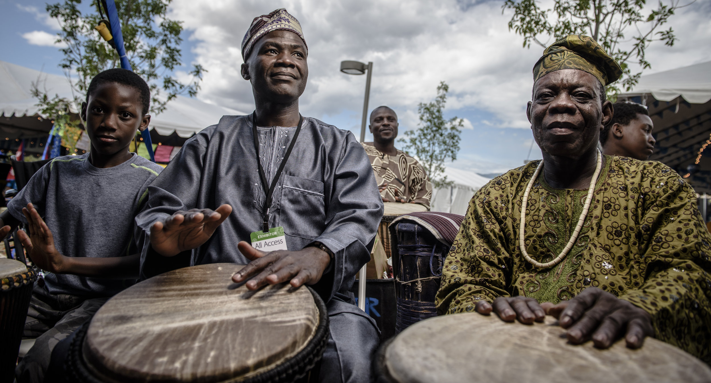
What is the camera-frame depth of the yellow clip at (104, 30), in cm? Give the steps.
Opposite edges: (98, 21), (112, 38)
True size across the line of sight: about 21.6 cm
Size in pixels = sqrt((112 - 98)^2 + (38 - 21)^2) = 22 px
Focal length: about 370 px
Distance = focal length * true size / size in pixels = 370 * 21.6 / 22 = 363.3 cm
